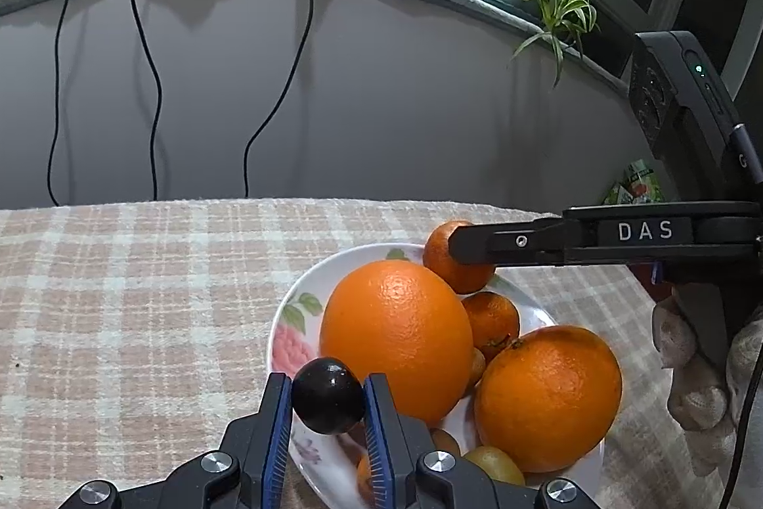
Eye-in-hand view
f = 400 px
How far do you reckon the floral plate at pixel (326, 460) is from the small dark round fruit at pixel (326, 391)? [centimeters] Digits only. 4.2
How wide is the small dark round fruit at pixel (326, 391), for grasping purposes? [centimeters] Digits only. 2.0
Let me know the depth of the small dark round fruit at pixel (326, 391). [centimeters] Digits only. 11.3
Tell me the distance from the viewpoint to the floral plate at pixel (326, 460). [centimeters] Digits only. 13.8
